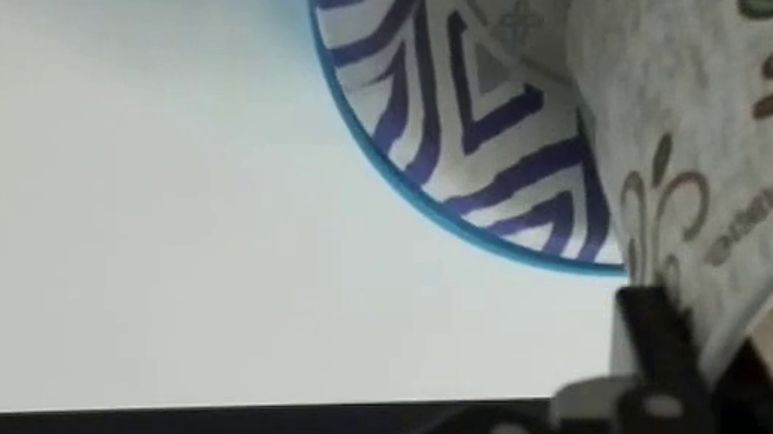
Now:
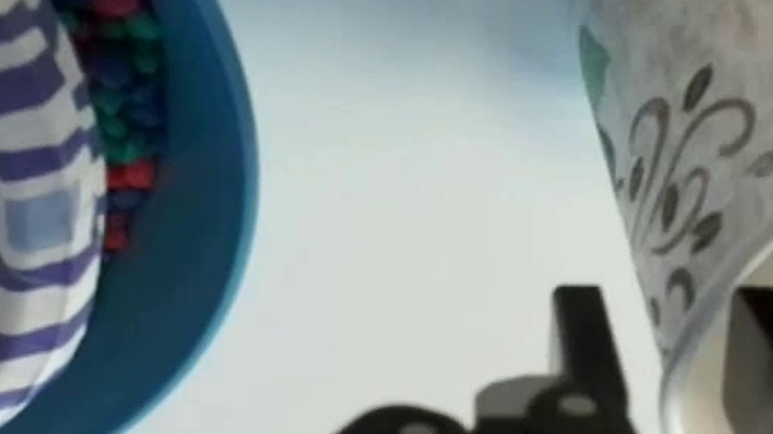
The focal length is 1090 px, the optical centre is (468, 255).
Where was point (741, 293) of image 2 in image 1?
moved
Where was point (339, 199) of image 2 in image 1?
out of view
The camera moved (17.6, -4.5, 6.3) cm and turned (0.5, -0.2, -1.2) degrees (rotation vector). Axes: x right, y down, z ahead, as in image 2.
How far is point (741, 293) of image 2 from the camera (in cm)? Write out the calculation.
Match in image 1: it moved, so can't triangulate
Estimated depth ≈ 16.4 cm
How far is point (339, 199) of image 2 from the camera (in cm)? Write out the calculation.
Match in image 1: out of view, so can't triangulate
Estimated depth ≈ 26.7 cm
